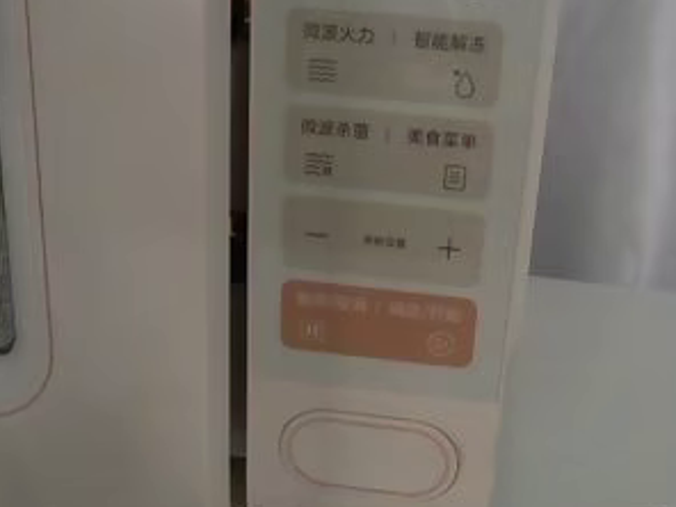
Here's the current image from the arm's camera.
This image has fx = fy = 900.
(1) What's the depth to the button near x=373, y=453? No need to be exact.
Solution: Maybe 29 centimetres.
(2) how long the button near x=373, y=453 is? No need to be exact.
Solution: 6 centimetres or so.
